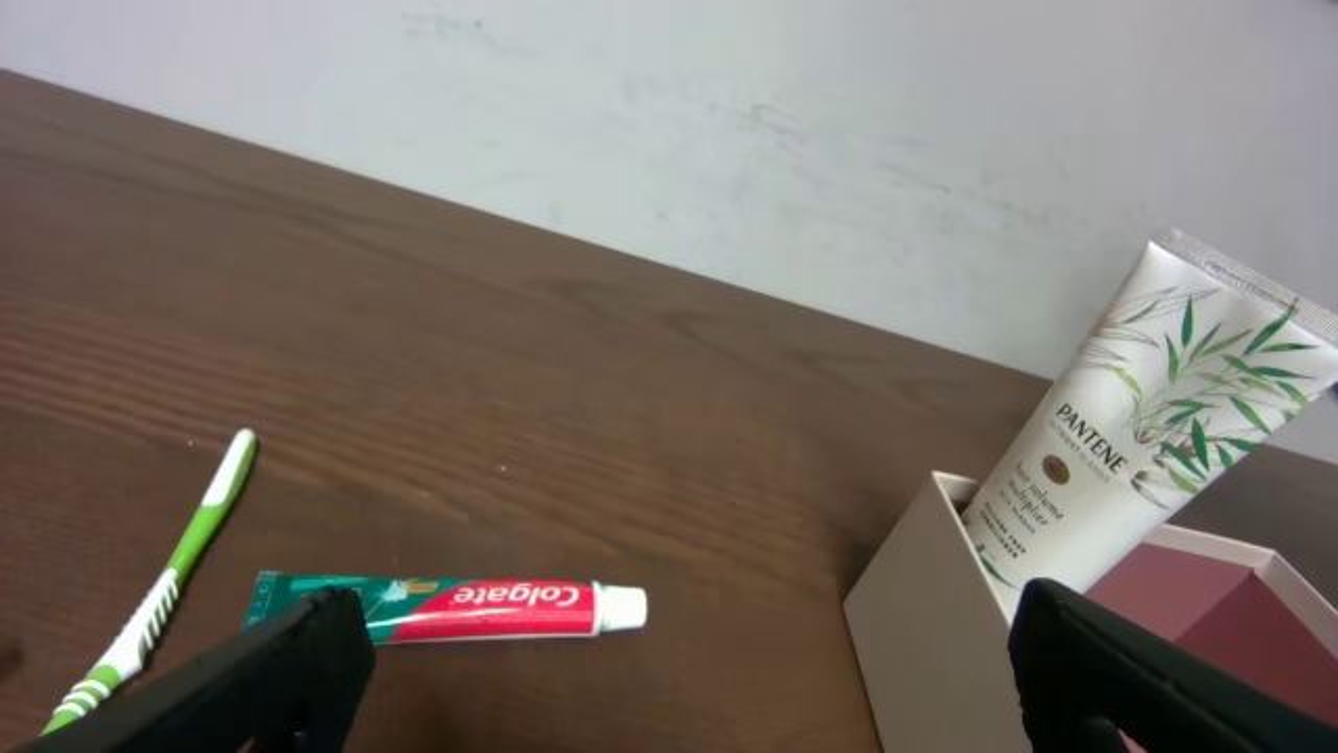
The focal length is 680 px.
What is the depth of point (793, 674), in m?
0.295
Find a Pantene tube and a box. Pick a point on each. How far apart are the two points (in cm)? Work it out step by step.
Pantene tube: at (1205, 358), depth ≈ 20.7 cm
Box: at (1209, 588), depth ≈ 32.7 cm
Offset in the image plane ≈ 14.6 cm
Depth offset = 32.7 - 20.7 = 12.0 cm
Distance = sqrt(offset in the image plane^2 + depth offset^2) = sqrt(14.6^2 + 12.0^2) = 18.9 cm
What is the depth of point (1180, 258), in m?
0.226
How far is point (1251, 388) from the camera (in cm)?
19.3
